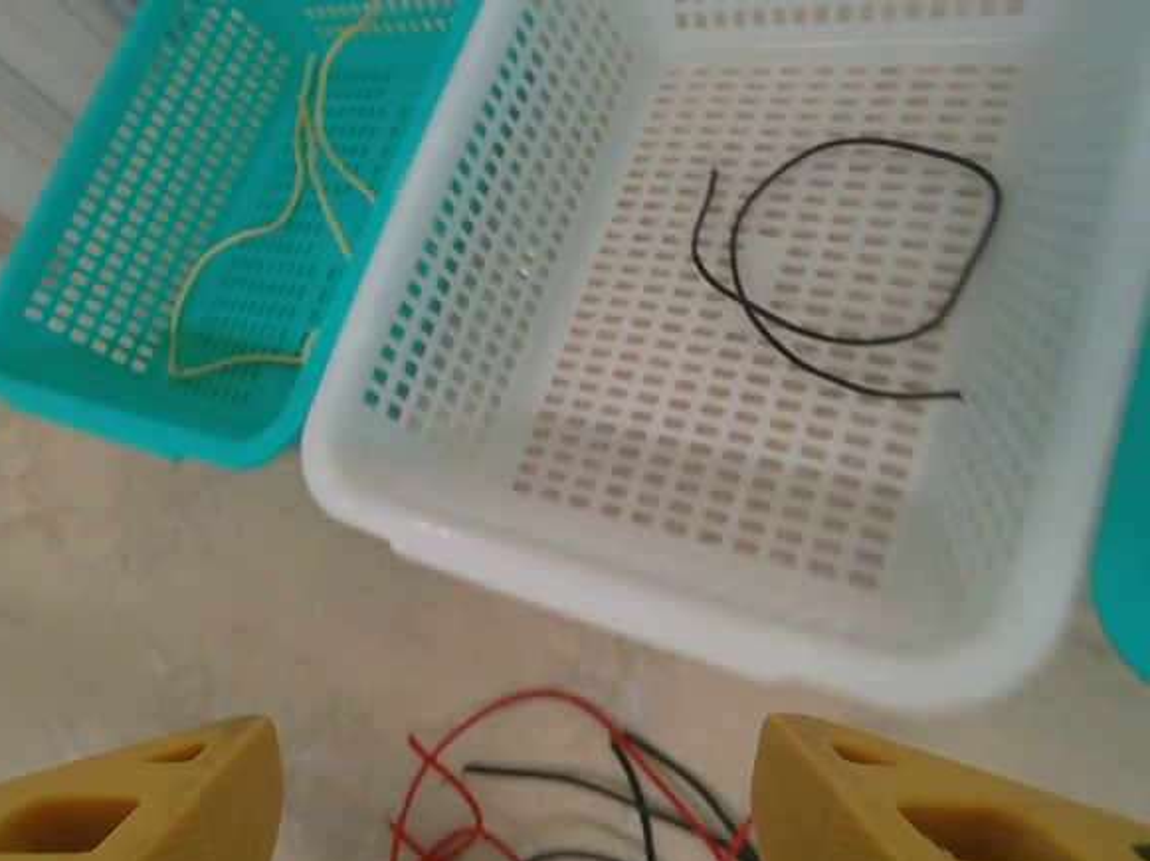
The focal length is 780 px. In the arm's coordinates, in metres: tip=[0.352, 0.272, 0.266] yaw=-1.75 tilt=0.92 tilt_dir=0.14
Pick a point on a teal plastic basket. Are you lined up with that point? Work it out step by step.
Teal plastic basket: pixel (123, 406)
Where the gripper would land if lowered vertically: (761, 775)
Error right in the picture ≈ -0.275 m
Error up in the picture ≈ 0.172 m
Picture right, in the arm's axes = (cos(yaw), sin(yaw)) = (cos(-1.75), sin(-1.75)) = (-0.178, -0.984)
Picture up, in the arm's axes = (-sin(yaw), cos(yaw)) = (0.984, -0.178)
Move = error right * picture right + error up * picture up = -0.275 * (-0.178, -0.984) + 0.172 * (0.984, -0.178) = (0.218, 0.240) m
Goal = tip + move = (0.352, 0.272) + (0.218, 0.240) = (0.570, 0.512) m
Length of the move = sqrt(0.218^2 + 0.240^2) = 0.324 m
Lined up (within 0.02 m)? 0.324 >= 0.02, so no
